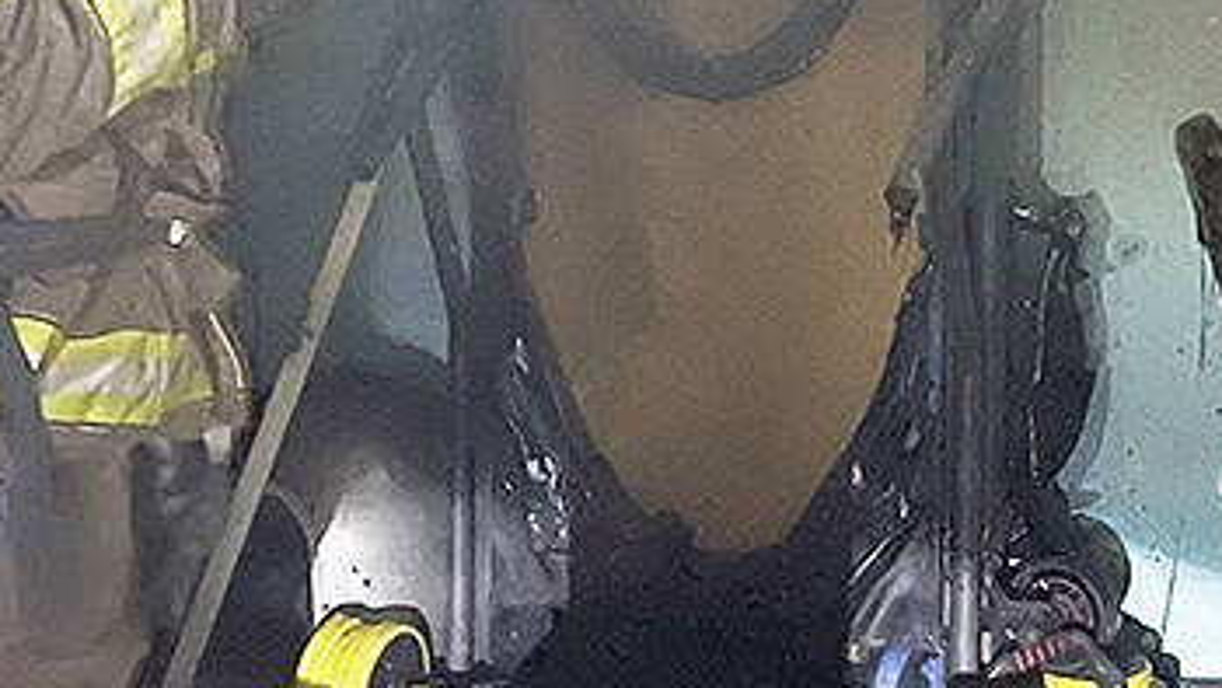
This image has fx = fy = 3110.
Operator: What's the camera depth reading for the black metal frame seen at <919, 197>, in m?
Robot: 3.44
